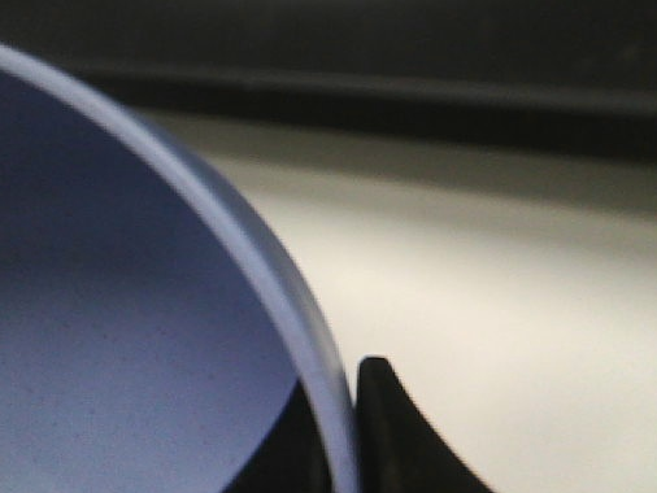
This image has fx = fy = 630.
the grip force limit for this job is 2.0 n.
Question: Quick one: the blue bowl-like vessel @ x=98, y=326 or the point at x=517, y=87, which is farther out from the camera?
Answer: The point at x=517, y=87 is more distant.

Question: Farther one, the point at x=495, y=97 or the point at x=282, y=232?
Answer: The point at x=282, y=232, it's more distant.

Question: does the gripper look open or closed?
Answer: hard to tell, looks closed on the rim

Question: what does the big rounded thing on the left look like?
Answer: a blue bowl or similar vessel

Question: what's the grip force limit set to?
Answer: the grip force limit is 2.0 n.

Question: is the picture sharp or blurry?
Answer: pretty blurry

